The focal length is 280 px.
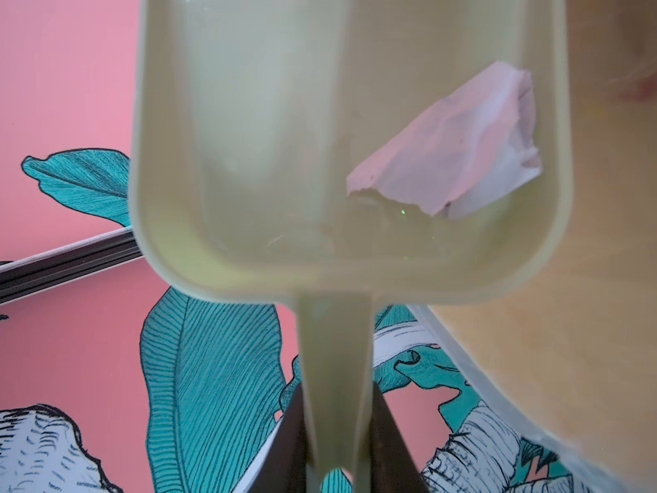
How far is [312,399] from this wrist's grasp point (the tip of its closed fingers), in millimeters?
24

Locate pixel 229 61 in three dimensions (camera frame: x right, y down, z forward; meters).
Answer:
(-0.035, -0.061, 0.097)

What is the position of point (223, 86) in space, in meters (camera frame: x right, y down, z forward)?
(-0.037, -0.053, 0.097)

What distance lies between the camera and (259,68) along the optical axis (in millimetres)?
97

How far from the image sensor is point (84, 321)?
41.9 cm

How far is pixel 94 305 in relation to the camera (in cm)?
43.0

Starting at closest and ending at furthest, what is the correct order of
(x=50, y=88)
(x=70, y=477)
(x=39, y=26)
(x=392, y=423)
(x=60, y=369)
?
1. (x=392, y=423)
2. (x=39, y=26)
3. (x=50, y=88)
4. (x=70, y=477)
5. (x=60, y=369)

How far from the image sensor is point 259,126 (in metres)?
0.099

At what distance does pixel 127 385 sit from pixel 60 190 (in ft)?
0.825

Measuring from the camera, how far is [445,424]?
0.383 m

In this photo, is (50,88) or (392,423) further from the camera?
(50,88)

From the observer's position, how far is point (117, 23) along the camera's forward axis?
0.250 metres

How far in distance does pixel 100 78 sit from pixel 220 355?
336 millimetres

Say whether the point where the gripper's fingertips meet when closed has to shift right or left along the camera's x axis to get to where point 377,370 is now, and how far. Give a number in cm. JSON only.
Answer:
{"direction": "right", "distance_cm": 7.0}

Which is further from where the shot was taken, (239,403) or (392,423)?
(239,403)

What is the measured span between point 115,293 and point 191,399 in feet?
0.656

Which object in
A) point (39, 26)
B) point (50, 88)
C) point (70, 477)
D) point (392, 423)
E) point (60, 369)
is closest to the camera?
point (392, 423)

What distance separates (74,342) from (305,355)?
0.491 meters

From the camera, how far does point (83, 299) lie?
1.423ft

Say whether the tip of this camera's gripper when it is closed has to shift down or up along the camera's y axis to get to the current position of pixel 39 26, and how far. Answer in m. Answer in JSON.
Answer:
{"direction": "up", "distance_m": 0.220}

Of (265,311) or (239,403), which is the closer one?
(239,403)

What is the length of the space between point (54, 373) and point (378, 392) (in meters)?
0.498

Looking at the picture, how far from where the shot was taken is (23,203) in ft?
1.172

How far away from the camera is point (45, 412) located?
367 millimetres

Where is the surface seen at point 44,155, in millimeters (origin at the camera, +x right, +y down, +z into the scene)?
(-321, -96, 320)

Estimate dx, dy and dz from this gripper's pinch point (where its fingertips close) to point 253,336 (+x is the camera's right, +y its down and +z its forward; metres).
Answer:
(-0.114, 0.076, 0.324)

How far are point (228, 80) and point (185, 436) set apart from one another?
0.411m
